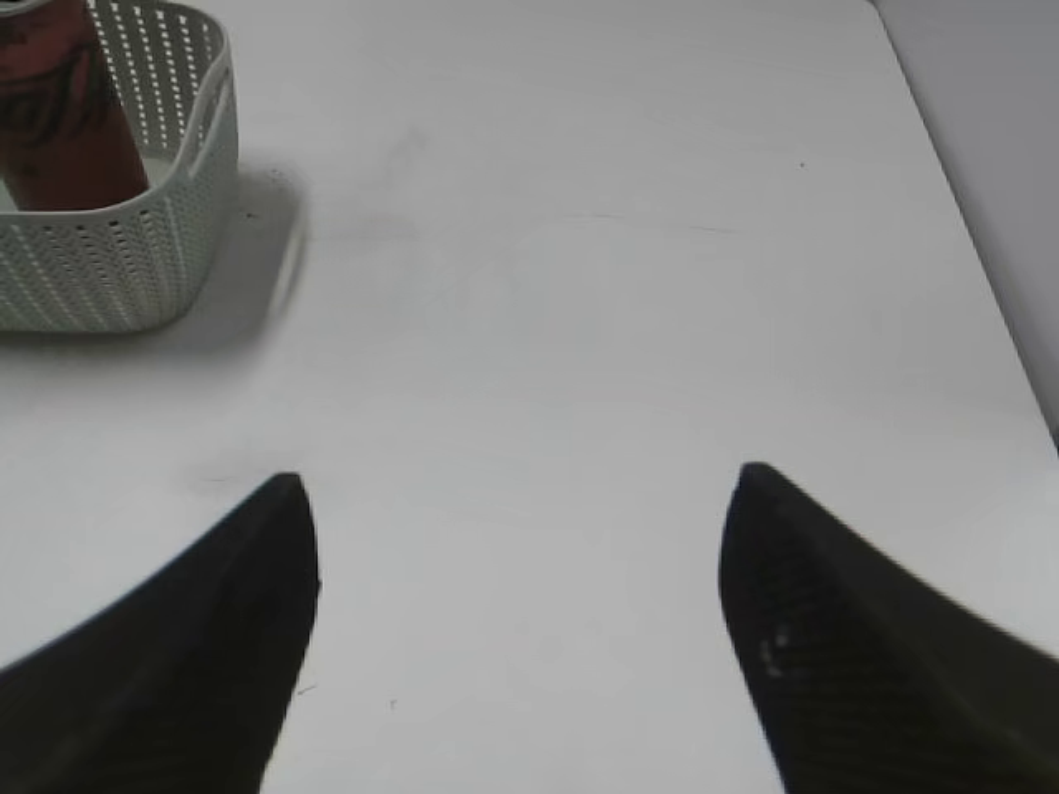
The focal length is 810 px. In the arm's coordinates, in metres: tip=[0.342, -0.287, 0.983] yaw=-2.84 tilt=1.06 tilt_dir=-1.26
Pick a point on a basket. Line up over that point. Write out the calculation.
Basket: pixel (116, 248)
Spot straight below the gripper: (526, 776)
Gap right in the image ~ -0.158 m
Gap up in the image ~ 0.180 m
Image right, in the arm's axes = (cos(yaw), sin(yaw)) = (cos(-2.84), sin(-2.84)) = (-0.955, -0.297)
Image up, in the arm's axes = (-sin(yaw), cos(yaw)) = (0.297, -0.955)
Move = gap right * image right + gap up * image up = -0.158 * (-0.955, -0.297) + 0.180 * (0.297, -0.955) = (0.204, -0.125) m
Goal = tip + move = (0.342, -0.287) + (0.204, -0.125) = (0.546, -0.412) m
Distance to move = sqrt(0.204**2 + (-0.125)**2) = 0.239 m
Lined up before the move (within 0.02 m)? 0.239 >= 0.02, so no
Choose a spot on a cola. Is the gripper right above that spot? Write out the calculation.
Cola: pixel (67, 100)
Spot straight below the gripper: (526, 776)
Gap right in the image ~ -0.173 m
Gap up in the image ~ 0.224 m
Image right, in the arm's axes = (cos(yaw), sin(yaw)) = (cos(-2.84), sin(-2.84)) = (-0.955, -0.297)
Image up, in the arm's axes = (-sin(yaw), cos(yaw)) = (0.297, -0.955)
Move = gap right * image right + gap up * image up = -0.173 * (-0.955, -0.297) + 0.224 * (0.297, -0.955) = (0.232, -0.163) m
Goal = tip + move = (0.342, -0.287) + (0.232, -0.163) = (0.574, -0.450) m
Distance to move = sqrt(0.232**2 + (-0.163)**2) = 0.284 m
Lined up (within 0.02 m)? 0.284 >= 0.02, so no
